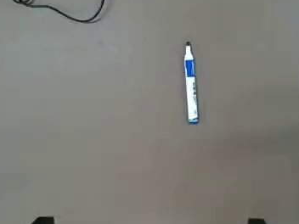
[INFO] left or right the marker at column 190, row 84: Right.
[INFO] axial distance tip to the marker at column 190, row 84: 40.3 centimetres.
